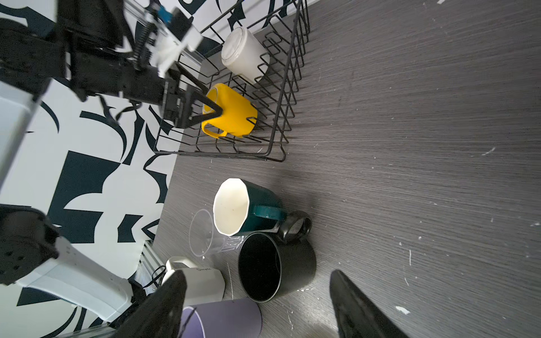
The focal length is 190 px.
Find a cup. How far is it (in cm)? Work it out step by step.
Position in the image: (243, 49)
Edge pixels: (231, 71), (258, 41)
Span in the image = √((258 - 231)² + (71 - 41)²) = 40 px
Real span ≈ 8.2 cm
Distance = focal length × real span / span in the image = 190 × 8.2 / 40 = 38.9 cm
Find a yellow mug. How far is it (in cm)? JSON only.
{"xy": [239, 110], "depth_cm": 38.9}
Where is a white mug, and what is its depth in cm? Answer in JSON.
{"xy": [205, 284], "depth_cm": 37.2}
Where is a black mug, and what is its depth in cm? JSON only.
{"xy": [284, 272], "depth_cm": 23.6}
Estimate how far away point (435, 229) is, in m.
0.220
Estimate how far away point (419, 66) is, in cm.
26.8
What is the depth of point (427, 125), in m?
0.247
